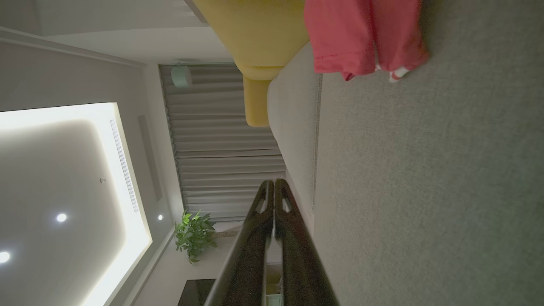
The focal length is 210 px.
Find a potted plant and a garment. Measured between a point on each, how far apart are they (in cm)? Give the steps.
Potted plant: at (193, 230), depth ≈ 344.1 cm
Garment: at (355, 26), depth ≈ 14.6 cm
Offset in the image plane ≈ 174.9 cm
Depth offset = 344.1 - 14.6 = 329.5 cm
Straight-line distance = sqrt(offset in the image plane^2 + depth offset^2) = sqrt(174.9^2 + 329.5^2) = 373.0 cm
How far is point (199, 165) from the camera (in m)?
3.942
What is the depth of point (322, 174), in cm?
35.7
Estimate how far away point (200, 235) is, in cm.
347.4
